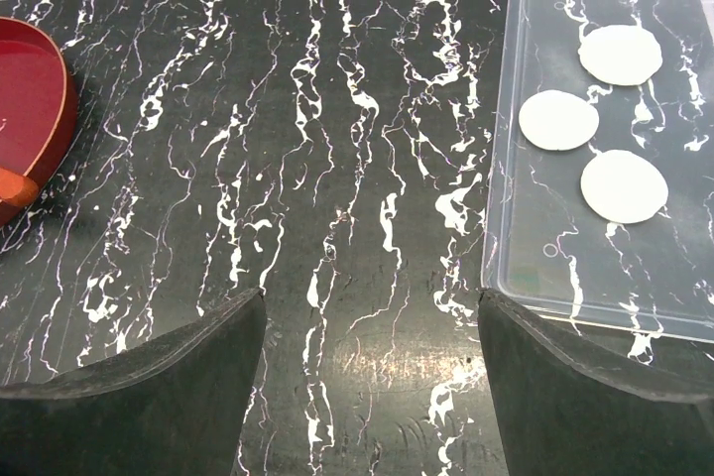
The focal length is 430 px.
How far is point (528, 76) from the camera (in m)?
0.394
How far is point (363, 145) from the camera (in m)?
0.387
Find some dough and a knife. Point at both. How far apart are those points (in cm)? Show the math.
Dough: at (624, 183), depth ≈ 34.1 cm
Knife: at (11, 185), depth ≈ 35.5 cm
Gap across the image ≈ 50.3 cm
Depth gap = 35.5 - 34.1 = 1.4 cm
Distance = √(gap across the image² + depth gap²) = √(50.3² + 1.4²) = 50.3 cm
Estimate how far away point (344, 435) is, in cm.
29.7
